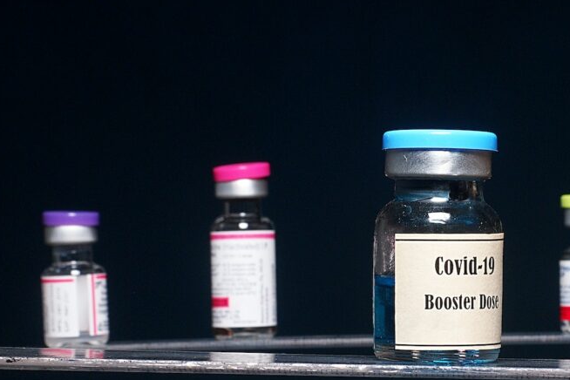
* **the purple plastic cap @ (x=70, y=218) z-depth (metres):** 0.440
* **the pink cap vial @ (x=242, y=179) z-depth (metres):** 0.434
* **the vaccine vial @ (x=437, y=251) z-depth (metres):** 0.328
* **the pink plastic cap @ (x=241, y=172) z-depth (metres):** 0.434
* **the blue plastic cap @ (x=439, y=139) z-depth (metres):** 0.332
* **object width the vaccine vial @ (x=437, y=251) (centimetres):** 2.4
